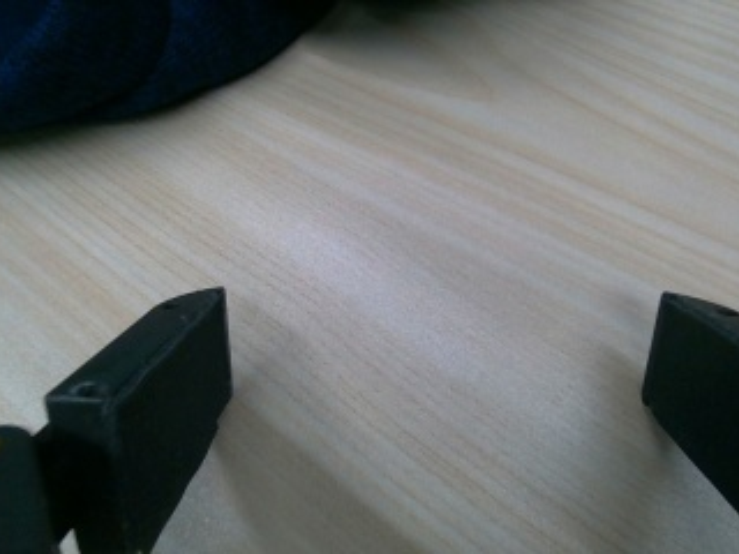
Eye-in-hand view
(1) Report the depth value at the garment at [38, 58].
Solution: Approx. 0.118 meters
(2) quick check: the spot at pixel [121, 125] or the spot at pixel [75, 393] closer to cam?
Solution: The spot at pixel [75, 393]
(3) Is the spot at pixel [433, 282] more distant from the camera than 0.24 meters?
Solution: No
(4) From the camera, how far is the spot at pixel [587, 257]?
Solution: Approx. 0.116 meters
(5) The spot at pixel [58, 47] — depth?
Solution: Approx. 0.118 meters
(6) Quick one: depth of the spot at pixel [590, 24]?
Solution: Approx. 0.155 meters
